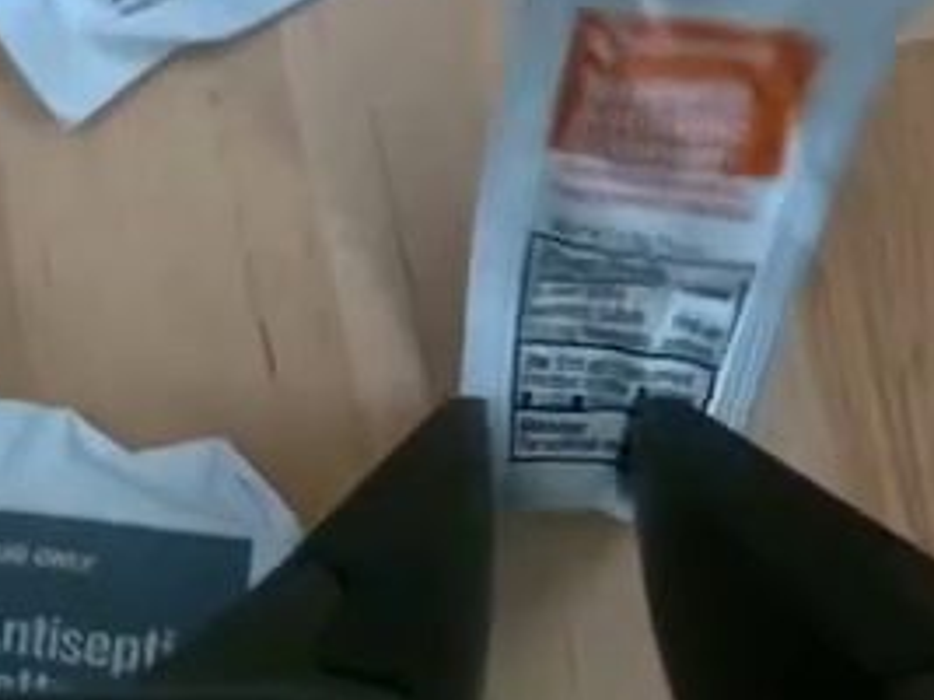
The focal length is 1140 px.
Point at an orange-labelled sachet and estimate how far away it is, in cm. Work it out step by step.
Location: (676, 211)
Endpoints: (479, 178), (817, 237)
Span in the image = √((817 - 479)² + (237 - 178)²) = 343 px
True span ≈ 3.2 cm
Depth = focal length × true span / span in the image = 1140 × 3.2 / 343 = 10.6 cm
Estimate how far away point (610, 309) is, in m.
0.104
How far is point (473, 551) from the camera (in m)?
0.082
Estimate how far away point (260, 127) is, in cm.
11.1
